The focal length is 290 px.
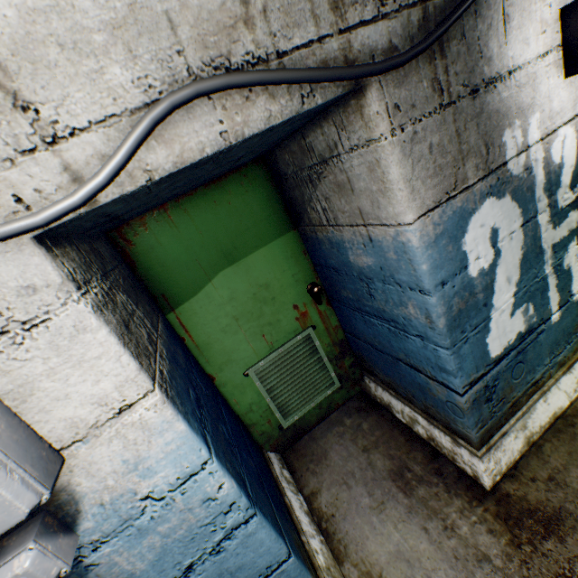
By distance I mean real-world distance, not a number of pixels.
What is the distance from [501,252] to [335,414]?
1.82 m

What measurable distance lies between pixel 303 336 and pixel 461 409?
3.61 feet

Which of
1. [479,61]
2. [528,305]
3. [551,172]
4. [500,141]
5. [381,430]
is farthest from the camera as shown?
[381,430]

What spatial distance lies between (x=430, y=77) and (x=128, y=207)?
3.94ft

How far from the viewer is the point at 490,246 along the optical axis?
1365 millimetres

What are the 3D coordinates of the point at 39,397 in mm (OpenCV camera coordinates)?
(-661, 288, 765)

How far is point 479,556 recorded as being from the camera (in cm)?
142

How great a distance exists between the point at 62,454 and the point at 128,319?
0.44 m

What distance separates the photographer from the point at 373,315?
1854 millimetres

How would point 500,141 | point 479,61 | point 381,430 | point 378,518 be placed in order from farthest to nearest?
point 381,430 → point 378,518 → point 500,141 → point 479,61

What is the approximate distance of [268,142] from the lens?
1261 mm

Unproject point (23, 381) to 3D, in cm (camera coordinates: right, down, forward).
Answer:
(-68, 24, 74)

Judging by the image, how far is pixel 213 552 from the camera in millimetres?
1075

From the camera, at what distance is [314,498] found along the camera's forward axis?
2.01 metres

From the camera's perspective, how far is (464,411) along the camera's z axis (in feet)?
5.09

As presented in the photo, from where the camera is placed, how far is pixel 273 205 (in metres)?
1.98

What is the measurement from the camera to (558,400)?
179 cm

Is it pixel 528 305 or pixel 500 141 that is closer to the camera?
pixel 500 141

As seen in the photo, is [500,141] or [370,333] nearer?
[500,141]

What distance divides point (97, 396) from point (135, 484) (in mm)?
331

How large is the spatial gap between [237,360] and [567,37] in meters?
2.41

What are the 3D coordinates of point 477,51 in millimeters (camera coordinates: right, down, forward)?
(727, -919, 1116)

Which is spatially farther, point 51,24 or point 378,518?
point 378,518
